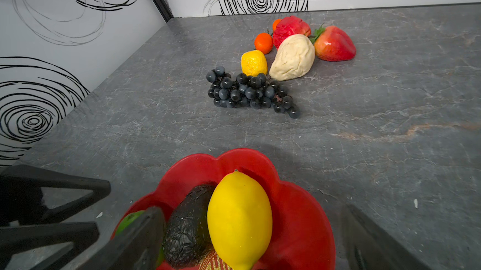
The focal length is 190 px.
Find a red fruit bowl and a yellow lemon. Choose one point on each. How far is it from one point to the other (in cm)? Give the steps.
Red fruit bowl: pixel (299, 253), depth ~ 18.6 cm
Yellow lemon: pixel (238, 215), depth ~ 18.0 cm
Offset across the image ~ 7.2 cm
Depth offset = 18.6 - 18.0 = 0.6 cm
Distance = sqrt(offset across the image**2 + depth offset**2) = sqrt(7.2**2 + 0.6**2) = 7.2 cm
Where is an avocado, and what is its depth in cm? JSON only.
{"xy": [187, 244], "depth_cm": 18.9}
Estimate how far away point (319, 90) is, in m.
0.33
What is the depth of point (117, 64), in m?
0.67
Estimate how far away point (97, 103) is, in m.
0.51
